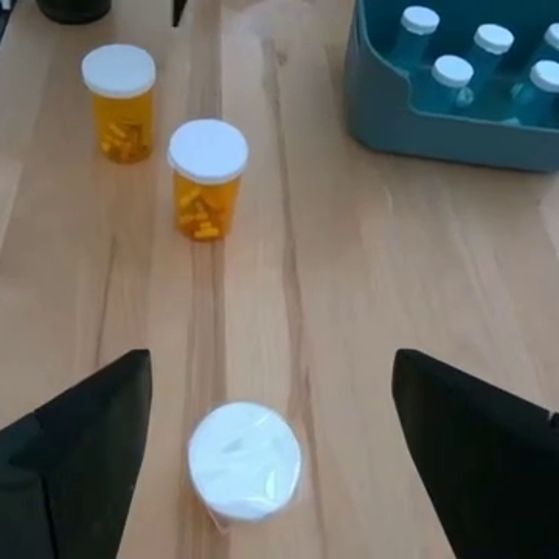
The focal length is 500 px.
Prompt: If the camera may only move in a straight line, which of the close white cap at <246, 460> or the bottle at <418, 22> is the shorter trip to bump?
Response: The close white cap

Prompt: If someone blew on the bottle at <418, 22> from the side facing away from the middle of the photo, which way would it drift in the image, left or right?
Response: Left

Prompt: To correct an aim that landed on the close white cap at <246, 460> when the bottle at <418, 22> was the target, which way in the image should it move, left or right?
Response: Right

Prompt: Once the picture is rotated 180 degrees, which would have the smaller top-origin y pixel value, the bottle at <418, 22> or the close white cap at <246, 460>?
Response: The close white cap

